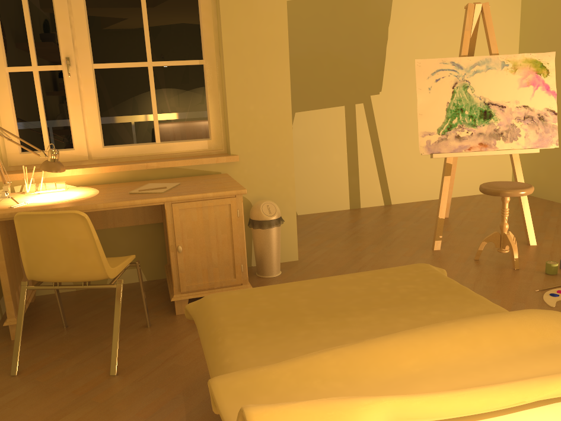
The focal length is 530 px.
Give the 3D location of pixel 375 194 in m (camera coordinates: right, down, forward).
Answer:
(1.02, -0.17, 5.61)

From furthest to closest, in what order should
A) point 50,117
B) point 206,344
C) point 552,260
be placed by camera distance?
point 552,260 > point 50,117 > point 206,344

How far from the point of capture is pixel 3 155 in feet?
11.3

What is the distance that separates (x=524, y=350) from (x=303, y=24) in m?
4.08

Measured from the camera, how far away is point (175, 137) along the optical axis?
147 inches

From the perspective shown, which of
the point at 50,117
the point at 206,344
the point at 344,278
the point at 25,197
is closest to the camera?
the point at 206,344

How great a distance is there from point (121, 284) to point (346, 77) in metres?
3.48

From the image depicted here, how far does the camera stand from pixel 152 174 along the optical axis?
3.58m

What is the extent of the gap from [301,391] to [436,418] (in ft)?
1.22

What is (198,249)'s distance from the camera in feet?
10.1

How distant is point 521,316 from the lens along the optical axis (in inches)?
69.7

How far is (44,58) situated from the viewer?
3407mm

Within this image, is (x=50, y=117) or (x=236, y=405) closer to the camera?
(x=236, y=405)

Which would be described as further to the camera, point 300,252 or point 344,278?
point 300,252

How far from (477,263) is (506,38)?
10.2 ft

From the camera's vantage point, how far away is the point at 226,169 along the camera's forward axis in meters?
3.71

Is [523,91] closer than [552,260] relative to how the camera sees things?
No

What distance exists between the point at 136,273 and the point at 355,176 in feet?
8.78

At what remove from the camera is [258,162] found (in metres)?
3.76

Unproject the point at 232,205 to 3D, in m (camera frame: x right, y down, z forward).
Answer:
(-0.28, -0.03, 3.06)

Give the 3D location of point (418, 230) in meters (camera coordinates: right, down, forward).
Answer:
(1.22, 0.18, 4.64)

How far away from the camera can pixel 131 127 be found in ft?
11.9

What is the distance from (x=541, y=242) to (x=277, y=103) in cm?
233
